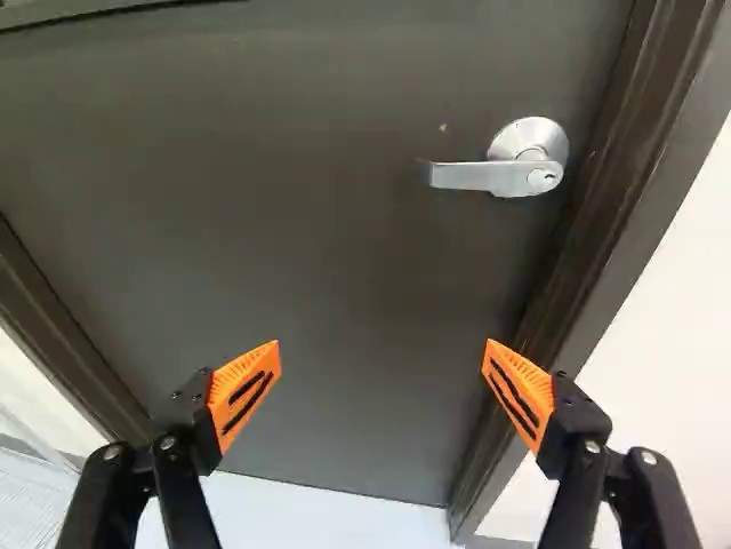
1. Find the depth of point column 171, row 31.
around 0.27 m
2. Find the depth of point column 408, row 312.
around 0.41 m
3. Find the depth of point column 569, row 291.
around 0.32 m
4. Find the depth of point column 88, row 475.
around 0.09 m
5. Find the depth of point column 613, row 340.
around 0.33 m
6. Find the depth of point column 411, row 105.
around 0.28 m
